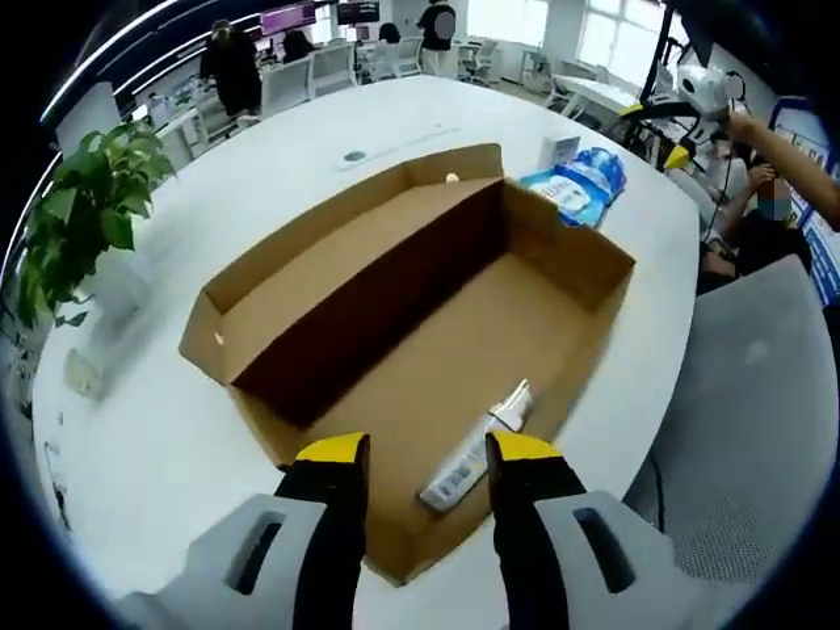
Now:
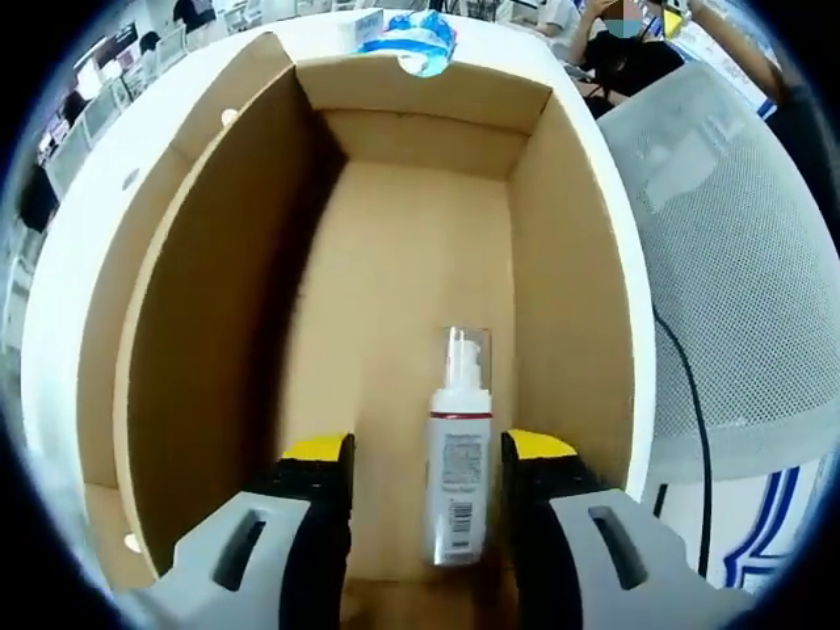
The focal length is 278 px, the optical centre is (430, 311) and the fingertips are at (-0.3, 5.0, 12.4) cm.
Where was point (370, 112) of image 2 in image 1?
[533, 230]
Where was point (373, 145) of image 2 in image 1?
[526, 249]
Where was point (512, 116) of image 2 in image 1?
[607, 272]
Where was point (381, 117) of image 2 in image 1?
[537, 236]
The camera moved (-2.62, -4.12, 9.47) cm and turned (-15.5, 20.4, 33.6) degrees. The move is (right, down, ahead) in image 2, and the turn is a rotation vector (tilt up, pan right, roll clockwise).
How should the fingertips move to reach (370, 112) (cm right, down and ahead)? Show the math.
Match in image 1: (533, 230)
Lens distortion: too large to triangulate
Depth by eye ≈ 13.5 cm
Right of the camera ≈ -3.6 cm
Down from the camera ≈ -12.2 cm
Offset = (right, down, depth) − fingertips = (-3.6, -12.2, 13.5) − (-0.3, 5.0, 12.4) = (-3.3, -17.2, 1.1) cm
Between the fingers? no
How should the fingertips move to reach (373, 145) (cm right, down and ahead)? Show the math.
Match in image 1: (526, 249)
Lens distortion: too large to triangulate
Depth by eye ≈ 16.3 cm
Right of the camera ≈ -3.9 cm
Down from the camera ≈ -11.5 cm
Offset = (right, down, depth) − fingertips = (-3.9, -11.5, 16.3) − (-0.3, 5.0, 12.4) = (-3.6, -16.5, 3.9) cm
Between the fingers? no
